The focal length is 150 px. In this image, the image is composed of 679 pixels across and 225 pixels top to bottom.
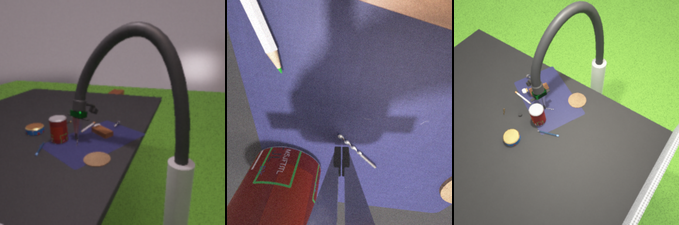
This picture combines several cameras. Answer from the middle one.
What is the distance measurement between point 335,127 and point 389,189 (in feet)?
0.428

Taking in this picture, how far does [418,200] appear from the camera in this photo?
0.212 m

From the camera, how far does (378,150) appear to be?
14.9cm

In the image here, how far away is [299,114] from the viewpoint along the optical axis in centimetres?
12.6

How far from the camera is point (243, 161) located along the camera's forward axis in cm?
17.4

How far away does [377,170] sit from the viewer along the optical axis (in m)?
0.170

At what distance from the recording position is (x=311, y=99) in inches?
4.60

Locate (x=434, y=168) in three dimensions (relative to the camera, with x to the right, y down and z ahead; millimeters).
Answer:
(106, 63, 163)

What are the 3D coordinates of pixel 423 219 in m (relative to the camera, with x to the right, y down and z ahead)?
(0.151, 0.194, 0.257)

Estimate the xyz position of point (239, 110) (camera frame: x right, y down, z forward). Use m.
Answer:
(-0.087, -0.001, 0.128)

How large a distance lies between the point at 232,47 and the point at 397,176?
20.0cm

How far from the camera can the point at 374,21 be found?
85 mm

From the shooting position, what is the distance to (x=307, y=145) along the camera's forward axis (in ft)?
0.493

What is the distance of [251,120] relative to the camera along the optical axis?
13.4 centimetres
